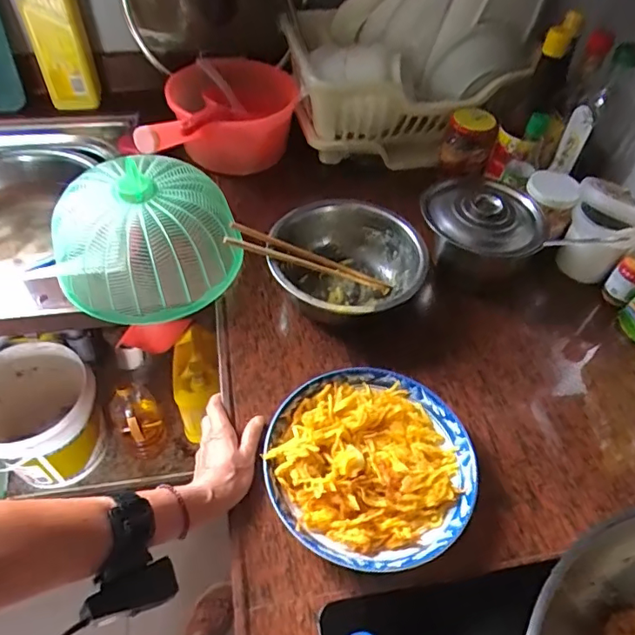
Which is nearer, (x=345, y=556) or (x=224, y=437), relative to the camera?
(x=345, y=556)

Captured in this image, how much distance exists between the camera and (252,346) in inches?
25.99

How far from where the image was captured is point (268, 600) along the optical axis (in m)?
0.47

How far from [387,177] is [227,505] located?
2.134 feet

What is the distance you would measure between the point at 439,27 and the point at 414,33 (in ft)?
0.18

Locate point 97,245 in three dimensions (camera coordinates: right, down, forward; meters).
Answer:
(-0.308, -0.101, 0.720)

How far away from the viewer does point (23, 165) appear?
38.27 inches

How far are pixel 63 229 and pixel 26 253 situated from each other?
0.751ft

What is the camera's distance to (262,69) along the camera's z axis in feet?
3.39

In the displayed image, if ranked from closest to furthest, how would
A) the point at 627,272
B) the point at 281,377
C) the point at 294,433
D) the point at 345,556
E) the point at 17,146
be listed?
the point at 345,556, the point at 294,433, the point at 281,377, the point at 627,272, the point at 17,146

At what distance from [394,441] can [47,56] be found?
97.4 cm

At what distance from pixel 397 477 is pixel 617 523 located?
0.19m

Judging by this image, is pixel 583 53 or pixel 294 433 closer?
pixel 294 433

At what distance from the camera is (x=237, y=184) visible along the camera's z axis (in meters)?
0.90

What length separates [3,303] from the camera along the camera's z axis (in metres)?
1.04

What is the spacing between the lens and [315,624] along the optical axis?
457 mm

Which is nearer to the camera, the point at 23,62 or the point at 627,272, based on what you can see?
the point at 627,272

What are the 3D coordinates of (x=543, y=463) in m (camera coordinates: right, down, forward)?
(0.251, 0.162, 0.570)

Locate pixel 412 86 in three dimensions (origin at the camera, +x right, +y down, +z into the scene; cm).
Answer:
(15.2, -36.8, 81.8)

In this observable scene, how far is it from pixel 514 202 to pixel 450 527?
472 mm

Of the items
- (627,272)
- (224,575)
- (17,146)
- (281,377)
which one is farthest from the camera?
(224,575)

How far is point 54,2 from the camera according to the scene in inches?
38.00

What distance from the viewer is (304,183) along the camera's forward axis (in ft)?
3.02
